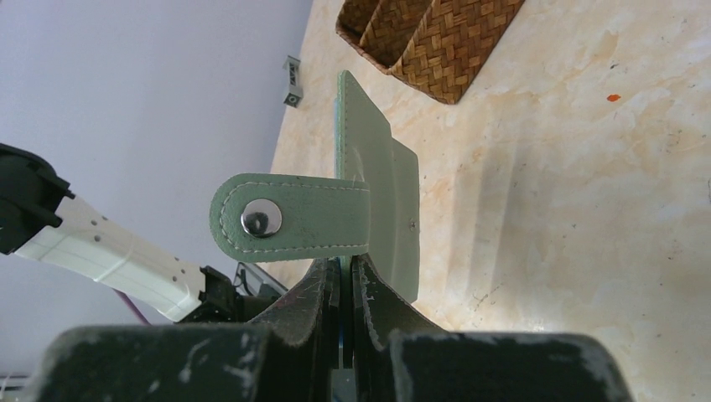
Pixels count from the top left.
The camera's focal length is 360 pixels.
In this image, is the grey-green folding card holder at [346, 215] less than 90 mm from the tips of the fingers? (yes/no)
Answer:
Yes.
